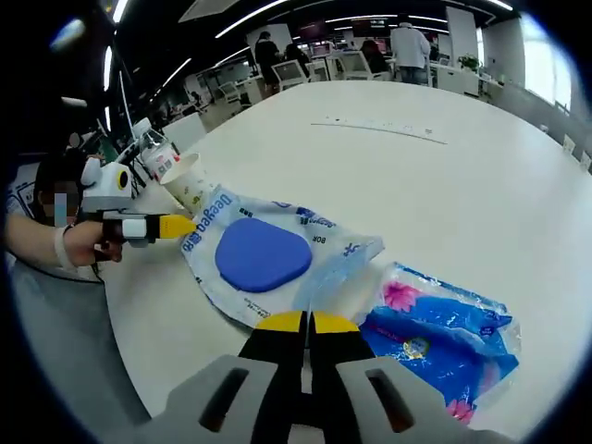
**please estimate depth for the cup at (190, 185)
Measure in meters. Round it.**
0.22 m from the camera.

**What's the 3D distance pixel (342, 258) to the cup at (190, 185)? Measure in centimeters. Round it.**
21 cm or so.

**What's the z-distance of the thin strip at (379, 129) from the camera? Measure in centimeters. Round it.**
About 32 cm from the camera.

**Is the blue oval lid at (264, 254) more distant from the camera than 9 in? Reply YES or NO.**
NO

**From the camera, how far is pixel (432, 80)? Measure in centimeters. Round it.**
166 cm.

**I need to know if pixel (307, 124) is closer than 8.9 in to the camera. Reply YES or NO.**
NO

